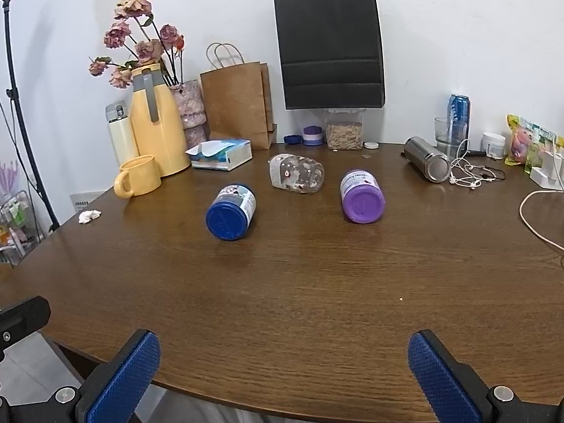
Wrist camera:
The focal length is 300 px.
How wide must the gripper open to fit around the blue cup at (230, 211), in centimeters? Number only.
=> 6.3
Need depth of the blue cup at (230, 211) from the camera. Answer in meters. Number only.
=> 0.407
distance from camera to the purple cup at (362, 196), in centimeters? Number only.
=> 41.6
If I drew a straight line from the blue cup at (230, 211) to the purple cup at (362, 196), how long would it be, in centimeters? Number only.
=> 18.7
